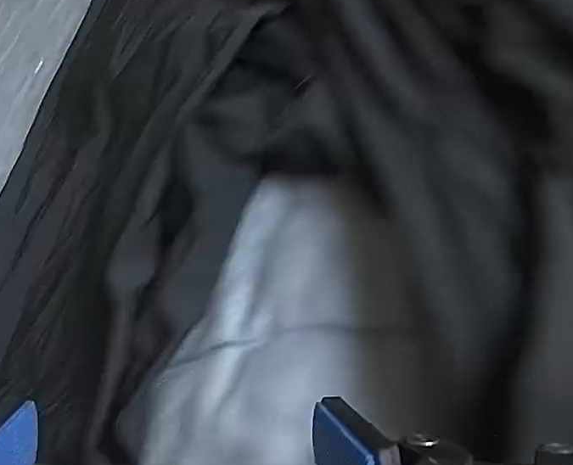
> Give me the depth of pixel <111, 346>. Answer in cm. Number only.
25.5
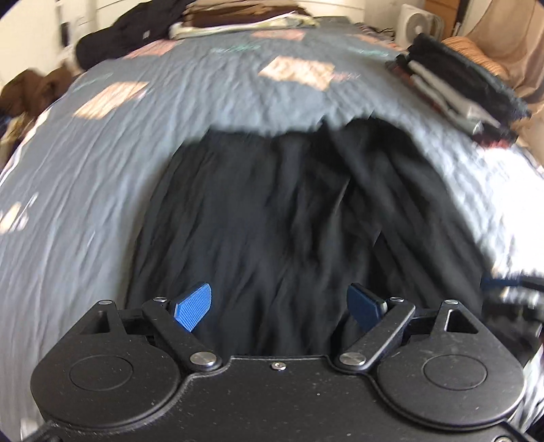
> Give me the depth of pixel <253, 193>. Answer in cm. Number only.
28.5
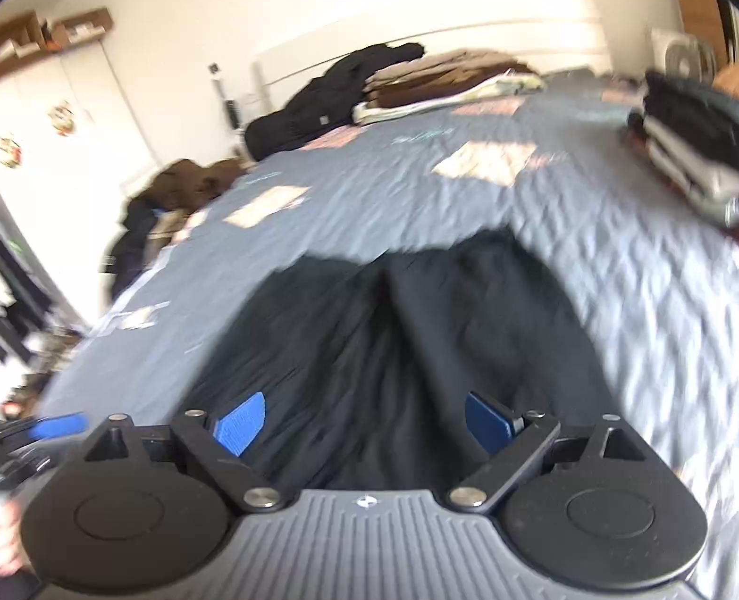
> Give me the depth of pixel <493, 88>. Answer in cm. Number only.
96.0
